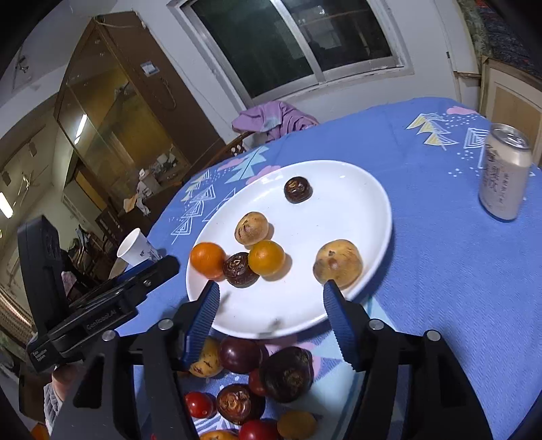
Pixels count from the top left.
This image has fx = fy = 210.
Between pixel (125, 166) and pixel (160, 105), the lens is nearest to pixel (160, 105).
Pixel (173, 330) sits 7 centimetres from the camera.
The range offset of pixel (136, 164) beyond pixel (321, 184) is 106 centimetres.
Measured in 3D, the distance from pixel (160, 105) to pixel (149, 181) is 51 centimetres.
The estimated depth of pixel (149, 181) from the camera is 120 centimetres.
